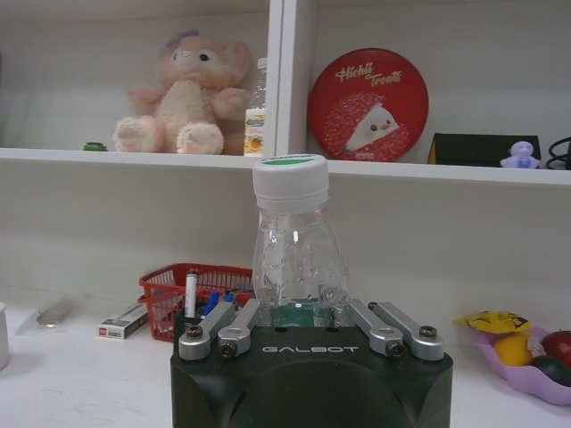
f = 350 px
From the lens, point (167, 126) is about 655 millimetres away.
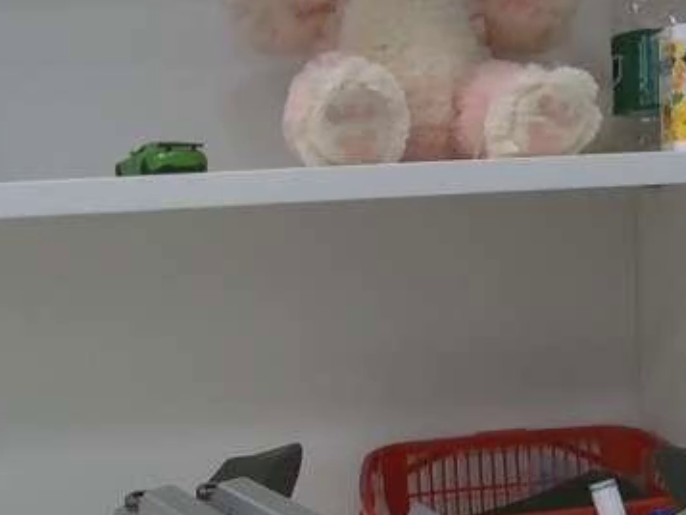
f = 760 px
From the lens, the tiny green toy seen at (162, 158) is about 485 millimetres away.
